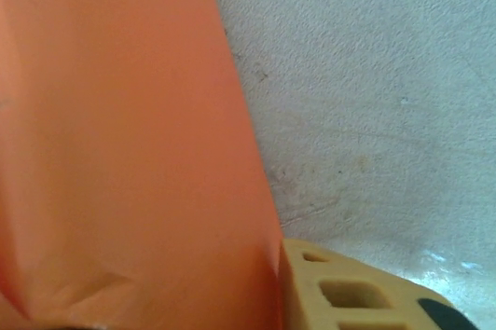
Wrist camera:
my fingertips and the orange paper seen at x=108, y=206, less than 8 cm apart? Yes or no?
Yes
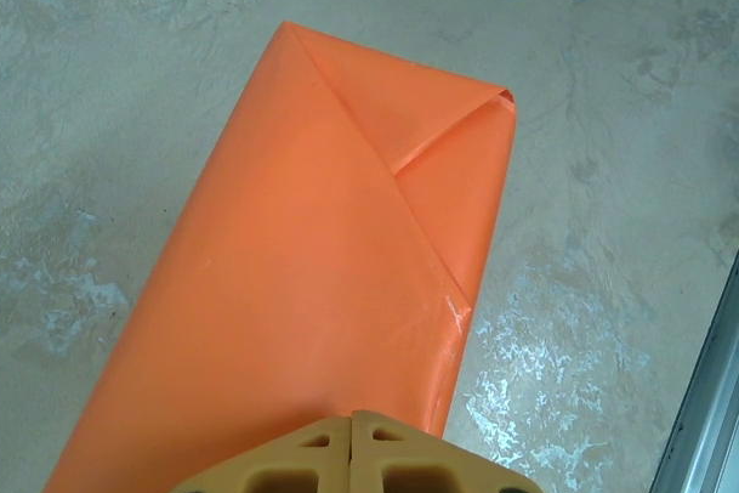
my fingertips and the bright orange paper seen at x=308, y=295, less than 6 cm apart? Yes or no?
Yes
